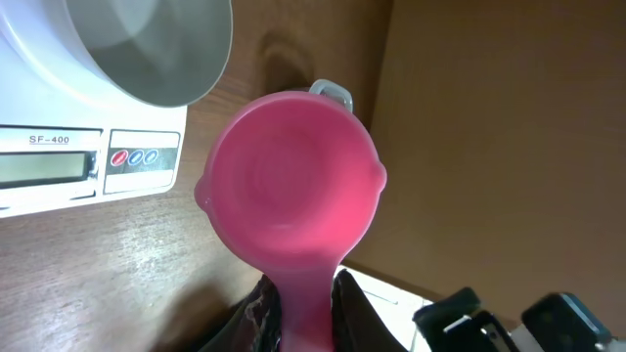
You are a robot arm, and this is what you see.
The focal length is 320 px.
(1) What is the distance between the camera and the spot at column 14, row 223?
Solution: 222mm
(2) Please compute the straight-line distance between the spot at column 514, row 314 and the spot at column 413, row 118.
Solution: 564mm
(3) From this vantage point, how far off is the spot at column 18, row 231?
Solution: 225mm
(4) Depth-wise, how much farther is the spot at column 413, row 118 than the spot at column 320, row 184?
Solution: 802mm
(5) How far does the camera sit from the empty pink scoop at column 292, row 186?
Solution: 89mm
